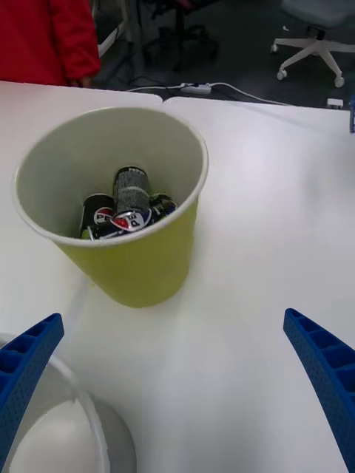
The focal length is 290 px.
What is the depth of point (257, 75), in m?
2.289
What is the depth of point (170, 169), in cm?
39.3
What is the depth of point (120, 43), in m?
2.744
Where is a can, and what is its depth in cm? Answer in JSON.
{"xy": [129, 188], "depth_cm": 37.9}
